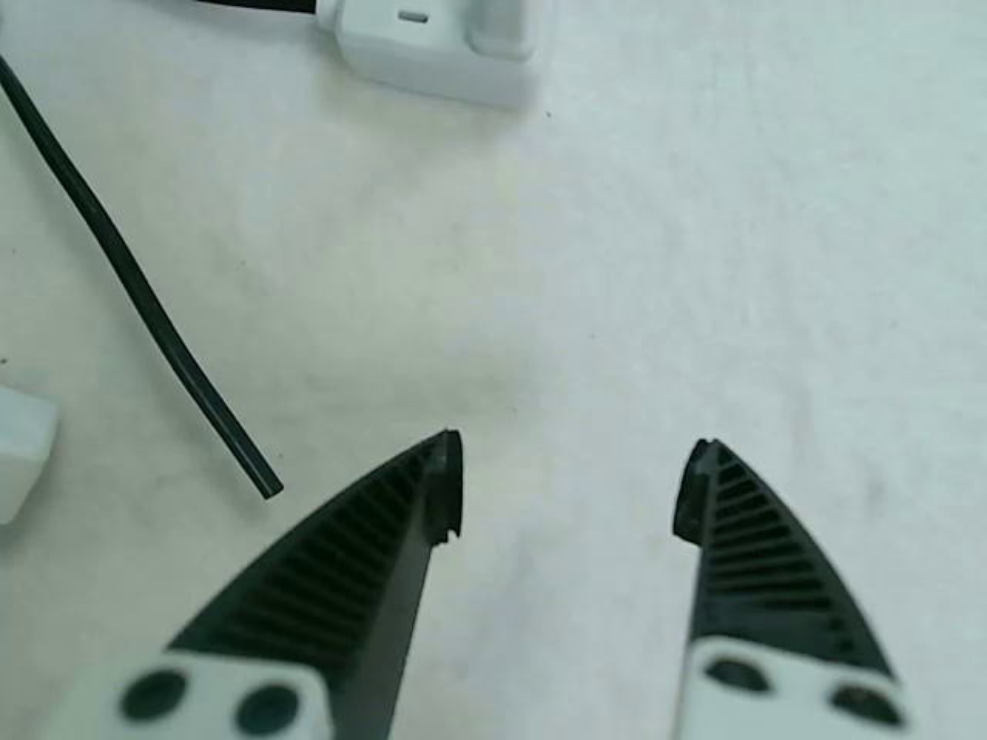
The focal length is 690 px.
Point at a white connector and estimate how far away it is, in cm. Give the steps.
Pixel: (464, 50)
Edge pixels: (343, 53), (546, 53)
Apparent size = 546 - 343 = 203 px
Physical size: about 5.1 cm
Distance = focal length * physical size / apparent size = 690 * 5.1 / 203 = 17.3 cm
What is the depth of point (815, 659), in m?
0.081
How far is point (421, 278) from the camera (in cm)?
17.6
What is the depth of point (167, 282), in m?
0.176
